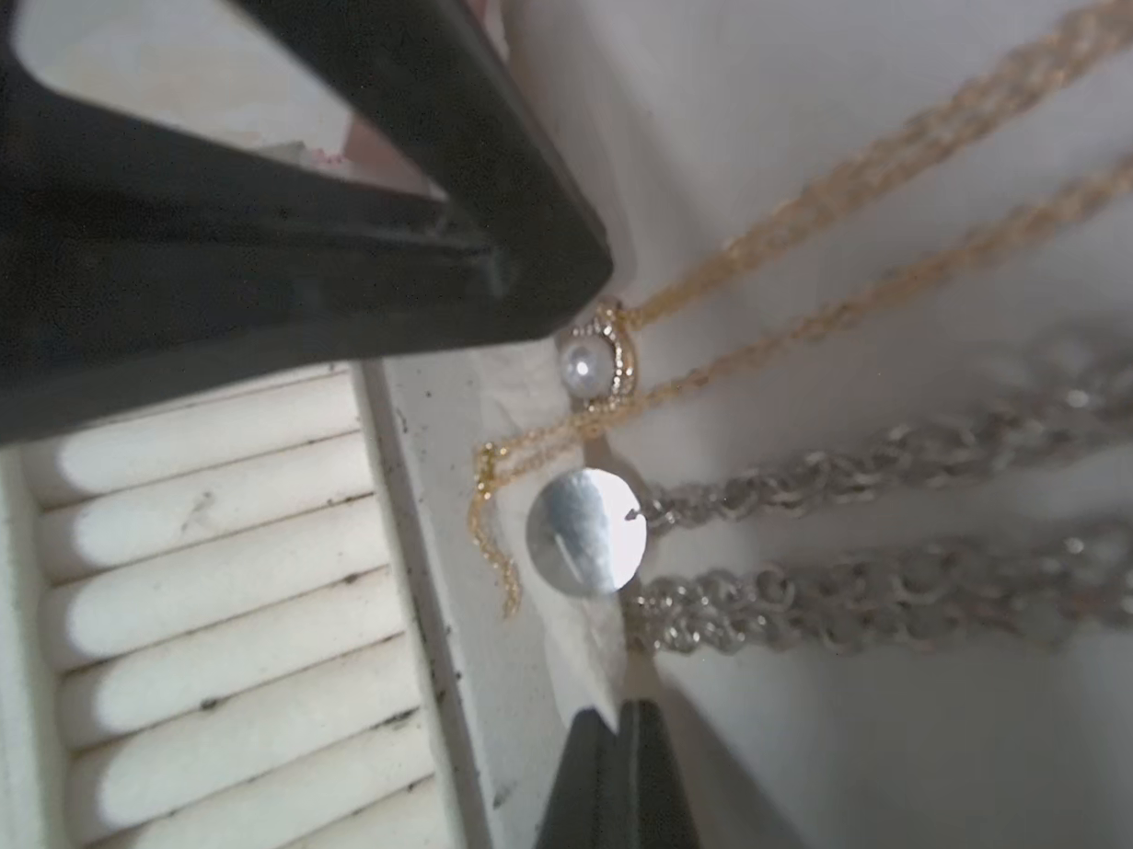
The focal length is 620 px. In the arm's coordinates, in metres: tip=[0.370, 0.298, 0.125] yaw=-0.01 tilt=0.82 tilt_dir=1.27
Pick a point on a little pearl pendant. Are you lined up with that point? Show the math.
Little pearl pendant: at (599, 361)
Spot straight below the gripper: (569, 693)
Gap right in the image ~ -0.005 m (measured parallel to the ground, though from here the point appears right of the landing spot)
Gap up in the image ~ 0.049 m
Image right, in the arm's axes = (cos(yaw), sin(yaw)) = (cos(-0.01), sin(-0.01)) = (1.000, -0.010)
Image up, in the arm's axes = (-sin(yaw), cos(yaw)) = (0.010, 1.000)
Move = gap right * image right + gap up * image up = -0.005 * (1.000, -0.010) + 0.049 * (0.010, 1.000) = (-0.005, 0.049) m
Target = tip + move = (0.370, 0.298) + (-0.005, 0.049) = (0.365, 0.347) m
Distance to move = sqrt((-0.005)**2 + 0.049**2) = 0.049 m
Lined up (within 0.02 m)? 0.049 >= 0.02, so no
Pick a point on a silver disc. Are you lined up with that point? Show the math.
Silver disc: at (585, 534)
Spot straight below the gripper: (569, 693)
Gap right in the image ~ -0.006 m (measured parallel to the ground, though from here the point appears right of the landing spot)
Gap up in the image ~ 0.025 m
Image right, in the arm's axes = (cos(yaw), sin(yaw)) = (cos(-0.01), sin(-0.01)) = (1.000, -0.010)
Image up, in the arm's axes = (-sin(yaw), cos(yaw)) = (0.010, 1.000)
Move = gap right * image right + gap up * image up = -0.006 * (1.000, -0.010) + 0.025 * (0.010, 1.000) = (-0.006, 0.025) m
Target = tip + move = (0.370, 0.298) + (-0.006, 0.025) = (0.364, 0.323) m
Distance to move = sqrt((-0.006)**2 + 0.025**2) = 0.026 m
Lined up (within 0.02 m)? 0.026 >= 0.02, so no
